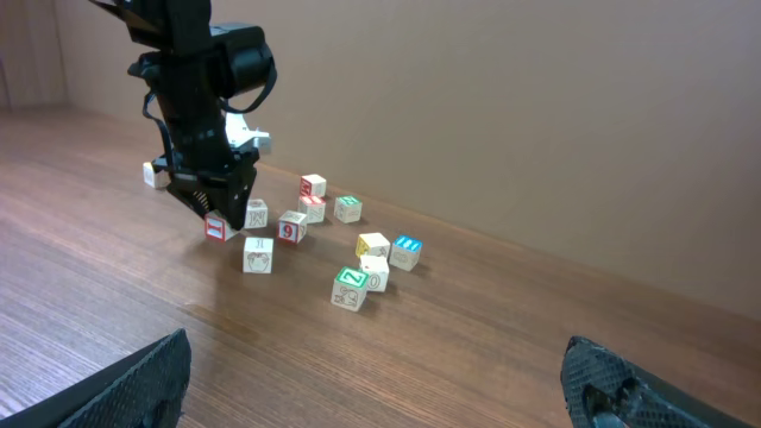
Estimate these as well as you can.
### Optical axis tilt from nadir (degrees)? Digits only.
66

